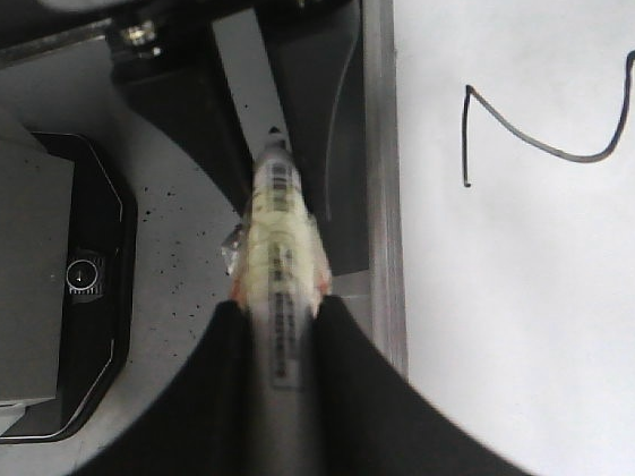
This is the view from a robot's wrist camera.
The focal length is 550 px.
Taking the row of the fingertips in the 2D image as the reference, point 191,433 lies below it.
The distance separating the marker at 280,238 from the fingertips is 0.9 inches.
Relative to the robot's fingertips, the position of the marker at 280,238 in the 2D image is higher.
